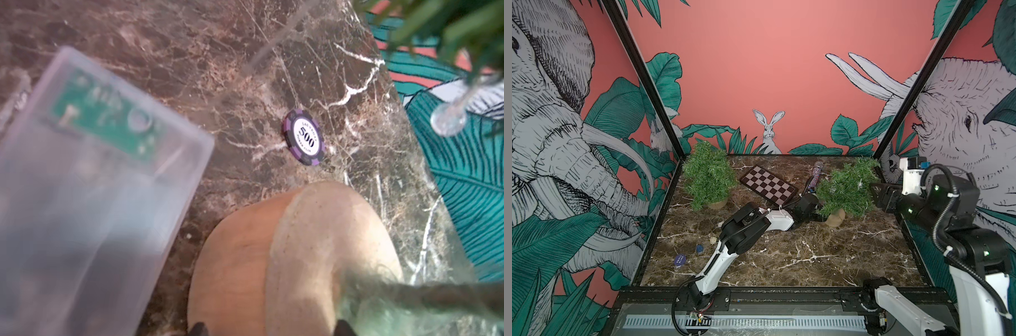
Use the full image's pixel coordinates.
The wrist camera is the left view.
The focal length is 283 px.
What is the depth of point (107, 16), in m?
0.131
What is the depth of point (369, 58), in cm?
33.0
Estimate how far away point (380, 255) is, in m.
0.117
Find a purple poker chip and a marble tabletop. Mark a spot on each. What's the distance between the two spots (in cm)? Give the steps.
Purple poker chip: pixel (303, 143), depth ≈ 19.7 cm
Marble tabletop: pixel (133, 19), depth ≈ 13.9 cm
Difference in the image plane ≈ 10.4 cm
Depth difference = 19.7 - 13.9 = 5.8 cm
Distance = √(difference in the image plane² + depth difference²) = √(10.4² + 5.8²) = 11.9 cm
